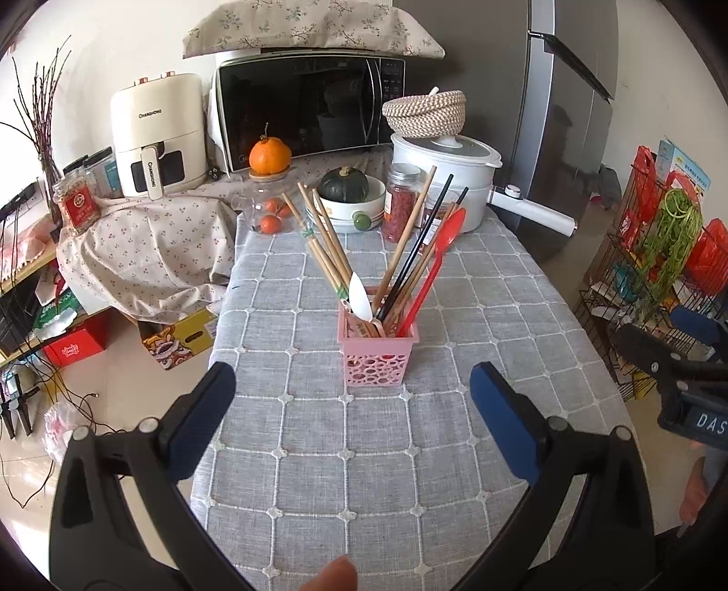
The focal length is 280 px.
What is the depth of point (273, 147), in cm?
44.7
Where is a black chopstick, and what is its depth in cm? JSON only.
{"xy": [390, 300], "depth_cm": 28.4}
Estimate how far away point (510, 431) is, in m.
0.070
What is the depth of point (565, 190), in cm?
70.6
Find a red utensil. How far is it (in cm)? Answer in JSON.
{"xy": [448, 232], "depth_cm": 22.3}
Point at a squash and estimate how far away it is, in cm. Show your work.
Location: (345, 185)
Endpoints: (318, 184), (368, 184)
Size in the image = 368 - 318 = 50 px
Physical size ≈ 9.8 cm
Depth = focal length × physical size / size in the image = 280 × 9.8 / 50 = 54.9 cm
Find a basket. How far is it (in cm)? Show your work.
Location: (372, 362)
Endpoints: (341, 345), (412, 345)
Size in the image = 412 - 341 = 71 px
Physical size ≈ 6.9 cm
Depth = focal length × physical size / size in the image = 280 × 6.9 / 71 = 27.2 cm
